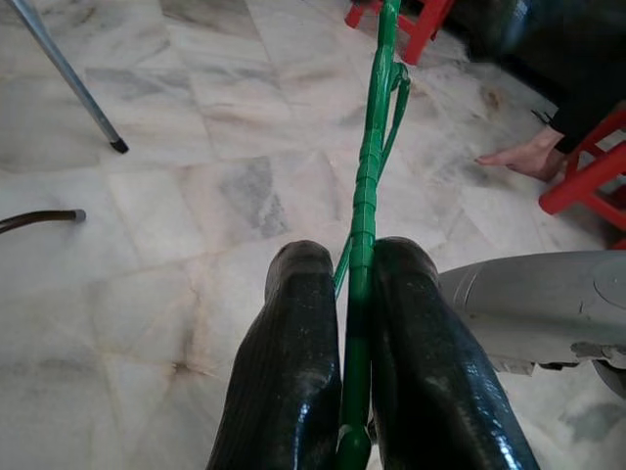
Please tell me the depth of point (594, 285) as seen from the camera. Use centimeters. 27.2
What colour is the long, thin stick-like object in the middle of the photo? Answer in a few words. Green
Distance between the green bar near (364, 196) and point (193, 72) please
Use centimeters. 125.7
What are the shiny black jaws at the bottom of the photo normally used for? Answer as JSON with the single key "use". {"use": "gripping and holding objects"}
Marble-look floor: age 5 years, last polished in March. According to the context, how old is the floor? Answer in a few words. 5 years
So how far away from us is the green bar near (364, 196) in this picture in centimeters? 10.1
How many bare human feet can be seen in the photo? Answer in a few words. One
